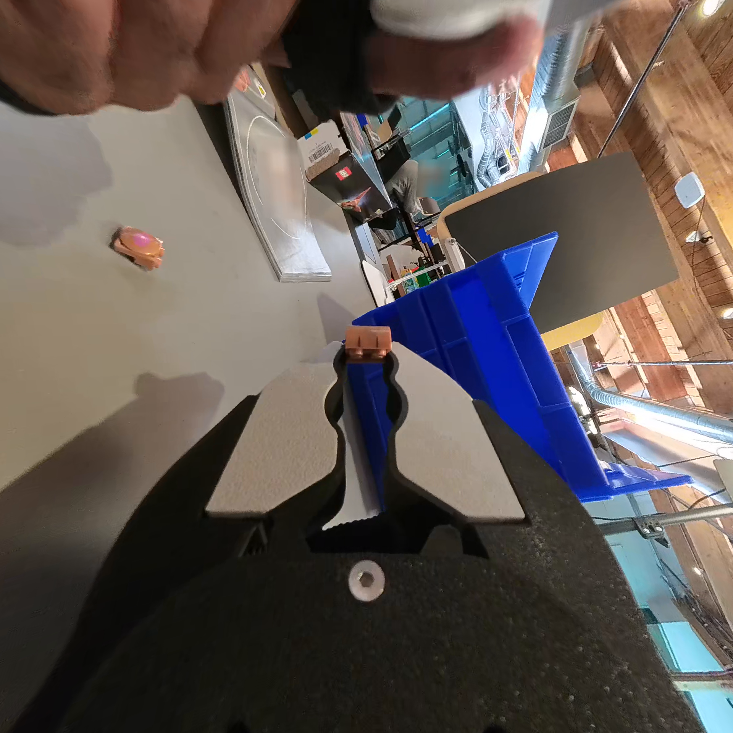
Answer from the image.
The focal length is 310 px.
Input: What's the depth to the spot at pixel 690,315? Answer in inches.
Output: 140.1 inches
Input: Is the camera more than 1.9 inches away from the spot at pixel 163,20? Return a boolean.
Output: True
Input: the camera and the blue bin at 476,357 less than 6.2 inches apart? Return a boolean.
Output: False
